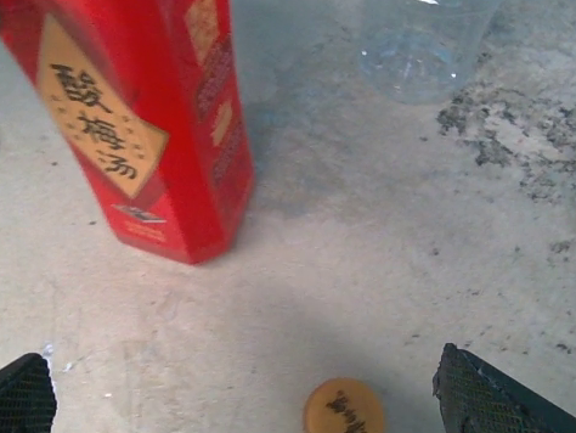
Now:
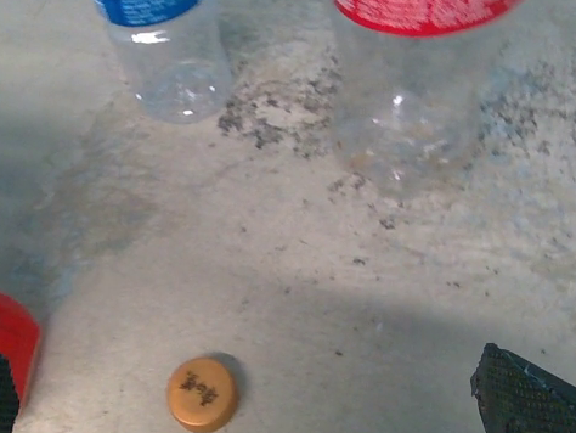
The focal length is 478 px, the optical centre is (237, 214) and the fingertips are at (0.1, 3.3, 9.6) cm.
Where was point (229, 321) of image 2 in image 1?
[391, 349]
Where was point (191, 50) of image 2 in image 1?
[451, 24]
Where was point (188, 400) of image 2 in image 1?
[330, 422]
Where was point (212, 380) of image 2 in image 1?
[364, 412]
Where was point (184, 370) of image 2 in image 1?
[335, 387]
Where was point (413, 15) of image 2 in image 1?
out of view
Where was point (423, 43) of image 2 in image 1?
out of view
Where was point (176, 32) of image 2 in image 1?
out of view
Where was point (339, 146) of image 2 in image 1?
out of view
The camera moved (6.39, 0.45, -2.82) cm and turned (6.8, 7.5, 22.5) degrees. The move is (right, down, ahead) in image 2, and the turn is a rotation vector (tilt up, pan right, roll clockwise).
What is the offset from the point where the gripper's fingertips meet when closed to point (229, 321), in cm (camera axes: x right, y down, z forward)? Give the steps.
In image 1: (391, 349)
Lens distortion: small
Corrected for the turn = (391, 349) rotated by (-6.8, -7.5, -22.5) degrees = (380, 346)
Shift in x = 380 - 229 = 151 px
Pixels from centre = 380 - 237 = 143 px
Depth = (focal length × move right - pixels from centre × move ahead) / shift = (478 × 6.39 - 143 × (-2.82)) / 151 = (3054.42 - (-403.26)) / 151 = 3457.68 / 151 = 22.9 cm
Right of the camera = (x - centre x) × depth / focal length = (229 - 237) × 22.9 / 478 = -0.4 cm
Down from the camera = (y - centre y) × depth / focal length = (321 - 214) × 22.9 / 478 = 5.1 cm
Offset = (right, down, depth) - fingertips = (-0.4, 5.1, 22.9) - (0.1, 3.3, 9.6) = (-0.5, 1.8, 13.3) cm
Between the fingers? no
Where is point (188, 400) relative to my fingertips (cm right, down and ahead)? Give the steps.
In image 1: (330, 422)
Lens distortion: small
Corrected for the turn = (330, 422) rotated by (-6.8, -7.5, -22.5) degrees = (356, 443)
Shift in x = 356 - 188 = 168 px
Pixels from centre = 356 - 237 = 119 px
Depth = (focal length × move right - pixels from centre × move ahead) / shift = (478 × 6.39 - 119 × (-2.82)) / 168 = (3054.42 - (-335.58)) / 168 = 3390 / 168 = 20.2 cm
Right of the camera = (x - centre x) × depth / focal length = (188 - 237) × 20.2 / 478 = -2.1 cm
Down from the camera = (y - centre y) × depth / focal length = (400 - 214) × 20.2 / 478 = 7.9 cm
Offset = (right, down, depth) - fingertips = (-2.1, 7.9, 20.2) - (0.1, 3.3, 9.6) = (-2.2, 4.6, 10.6) cm
Between the fingers? no
